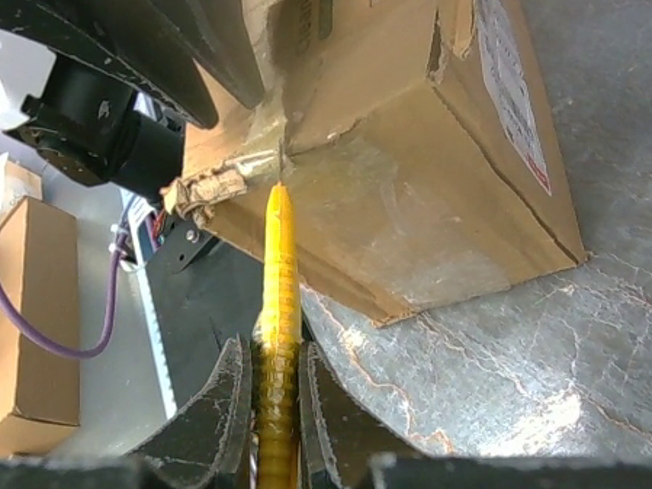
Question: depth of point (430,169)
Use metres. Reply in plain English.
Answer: 0.189 m or so.

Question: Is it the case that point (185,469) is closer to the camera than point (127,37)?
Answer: yes

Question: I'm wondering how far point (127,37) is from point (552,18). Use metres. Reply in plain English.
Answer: 0.229 m or so.

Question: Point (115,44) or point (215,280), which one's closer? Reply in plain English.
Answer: Point (115,44) is nearer.

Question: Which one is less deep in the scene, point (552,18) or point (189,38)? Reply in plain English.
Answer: point (189,38)

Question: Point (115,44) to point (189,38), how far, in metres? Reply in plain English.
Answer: Around 0.025 m.

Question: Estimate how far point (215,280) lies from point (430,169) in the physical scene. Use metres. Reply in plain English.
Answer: Approximately 0.257 m.

